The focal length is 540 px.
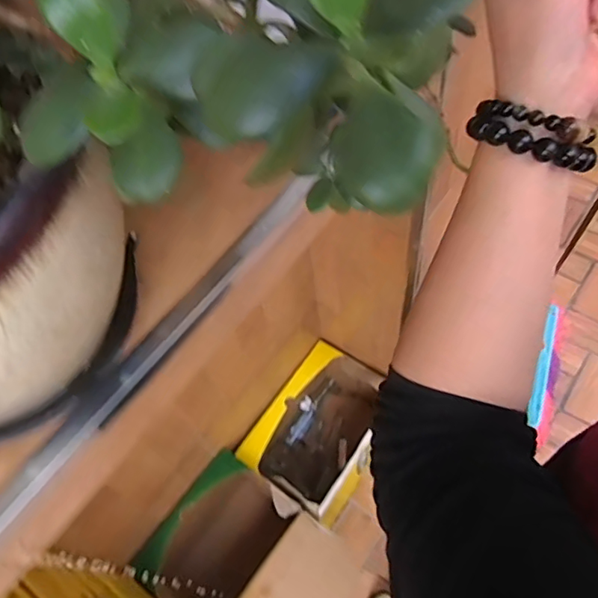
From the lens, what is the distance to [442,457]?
0.912 ft

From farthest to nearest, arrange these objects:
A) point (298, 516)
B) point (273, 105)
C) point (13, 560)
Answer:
point (298, 516) > point (13, 560) > point (273, 105)

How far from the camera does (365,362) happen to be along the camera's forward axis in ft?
4.081

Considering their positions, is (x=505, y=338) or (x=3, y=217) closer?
(x=3, y=217)

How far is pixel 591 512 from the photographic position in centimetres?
24.2

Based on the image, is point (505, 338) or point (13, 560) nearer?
point (505, 338)

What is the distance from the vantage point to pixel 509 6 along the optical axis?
260 millimetres

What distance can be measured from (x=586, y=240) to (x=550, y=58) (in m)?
1.475

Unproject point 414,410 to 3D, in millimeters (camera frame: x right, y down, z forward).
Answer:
(64, 61, 296)

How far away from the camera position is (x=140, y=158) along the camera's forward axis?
0.190m

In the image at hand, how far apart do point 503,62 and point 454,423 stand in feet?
0.614

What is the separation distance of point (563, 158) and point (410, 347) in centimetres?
12.5

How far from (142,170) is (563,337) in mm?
1411

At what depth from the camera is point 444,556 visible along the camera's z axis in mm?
256

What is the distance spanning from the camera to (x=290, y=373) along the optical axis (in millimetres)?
1206

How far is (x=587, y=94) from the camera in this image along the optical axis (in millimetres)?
267

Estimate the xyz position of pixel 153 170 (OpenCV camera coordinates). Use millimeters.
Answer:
(-52, -46, 191)

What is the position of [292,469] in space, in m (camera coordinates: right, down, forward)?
(-0.016, 0.430, 1.352)

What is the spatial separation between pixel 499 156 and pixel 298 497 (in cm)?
93.8

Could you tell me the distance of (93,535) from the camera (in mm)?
957

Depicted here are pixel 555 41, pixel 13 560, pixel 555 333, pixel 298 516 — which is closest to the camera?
pixel 555 41

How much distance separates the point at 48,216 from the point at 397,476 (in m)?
0.217

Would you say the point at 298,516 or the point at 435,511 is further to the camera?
the point at 298,516
